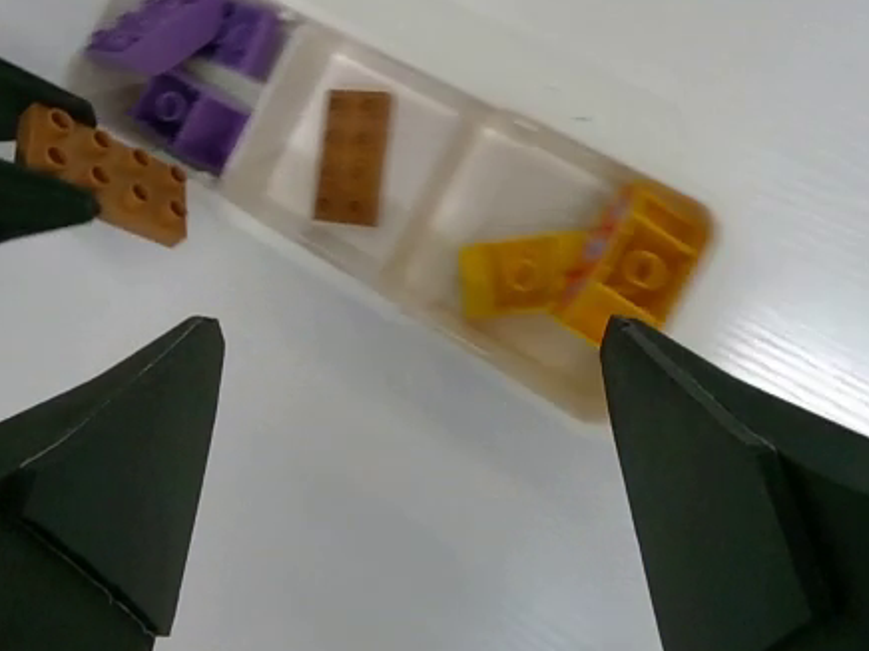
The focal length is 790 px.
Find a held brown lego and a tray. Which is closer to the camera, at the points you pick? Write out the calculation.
Held brown lego: at (104, 174), depth ≈ 27.2 cm
Tray: at (433, 182), depth ≈ 36.6 cm
Compare the depths: 27.2 < 36.6
Closer: held brown lego
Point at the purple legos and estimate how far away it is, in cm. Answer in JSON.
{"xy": [190, 62], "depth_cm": 39.1}
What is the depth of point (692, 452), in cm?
10.0
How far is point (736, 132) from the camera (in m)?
0.332
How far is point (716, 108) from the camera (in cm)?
33.5
